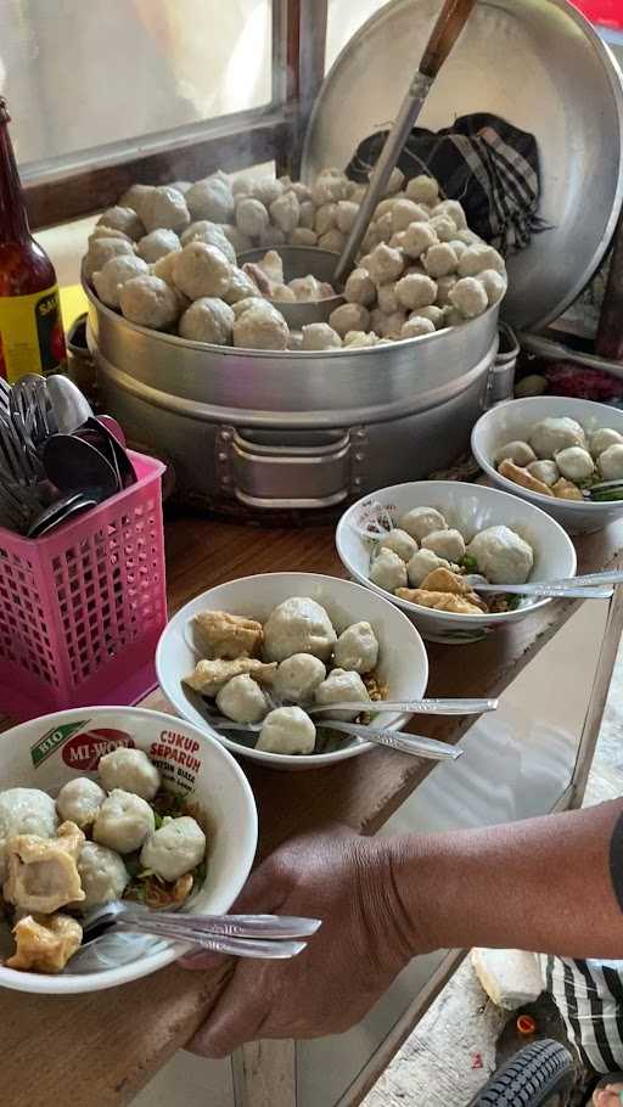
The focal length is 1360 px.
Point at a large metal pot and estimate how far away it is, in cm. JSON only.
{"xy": [293, 410], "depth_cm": 108.8}
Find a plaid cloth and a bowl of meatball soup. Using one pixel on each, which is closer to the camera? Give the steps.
Plaid cloth: at (472, 173), depth ≈ 136.1 cm
Bowl of meatball soup: at (290, 666), depth ≈ 93.7 cm
Comparison: 93.7 < 136.1
Closer: bowl of meatball soup
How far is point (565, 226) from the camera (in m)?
1.340
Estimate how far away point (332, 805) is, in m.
0.926
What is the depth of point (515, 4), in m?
1.339
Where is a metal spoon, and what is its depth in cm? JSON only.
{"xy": [368, 735], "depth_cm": 90.8}
